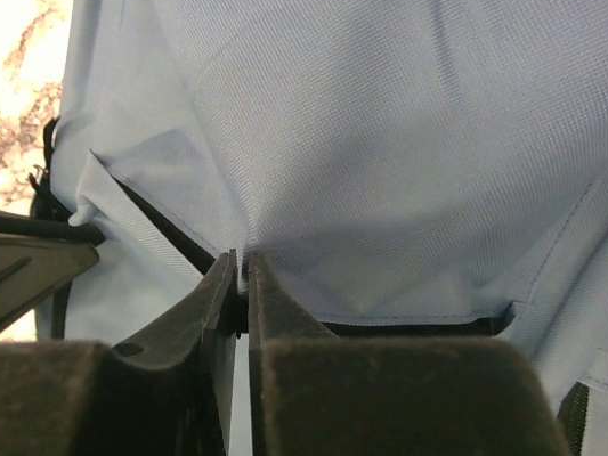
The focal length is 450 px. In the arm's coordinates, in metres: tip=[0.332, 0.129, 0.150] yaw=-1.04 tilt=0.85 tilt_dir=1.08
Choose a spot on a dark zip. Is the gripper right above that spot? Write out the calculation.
Dark zip: pixel (573, 412)
Spot straight below the gripper: (289, 241)
Error right in the image ≈ 0.103 m
Error up in the image ≈ -0.075 m
Image right, in the arm's axes = (cos(yaw), sin(yaw)) = (cos(-1.04), sin(-1.04)) = (0.506, -0.862)
Image up, in the arm's axes = (-sin(yaw), cos(yaw)) = (0.862, 0.506)
Move = error right × image right + error up × image up = 0.103 × (0.506, -0.862) + (-0.075) × (0.862, 0.506) = (-0.013, -0.127) m
New position = tip + move = (0.332, 0.129) + (-0.013, -0.127) = (0.319, 0.002) m
Distance to move = √((-0.013)² + (-0.127)²) = 0.128 m
Lined up (within 0.02 m)? 0.128 ≥ 0.02, so no
